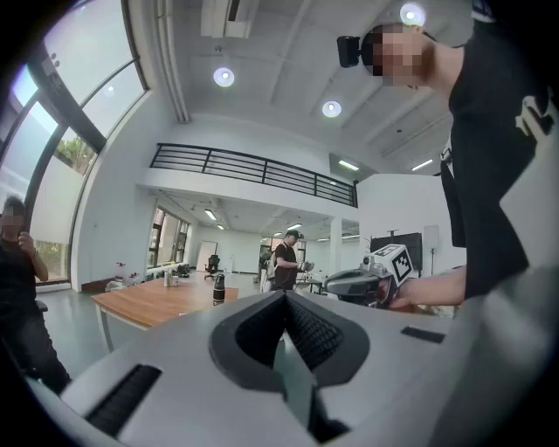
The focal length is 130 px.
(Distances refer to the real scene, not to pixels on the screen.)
How far is the spot at 372,123 from the spot at 335,257?
approx. 4.89 m

What's the distance from my viewpoint to the spot at 341,165?
approx. 4.86 m

Depth estimate for the spot at 362,136, please.
approx. 4.21 m

Could you estimate how far the spot at 372,123 is from the camera?
approx. 3.51 m

The spot at 335,257 and the spot at 343,197: which of them is farther from the lens?
the spot at 343,197

Work out how far the spot at 223,124 is from the camera's viewpoint.
approx. 3.35 m

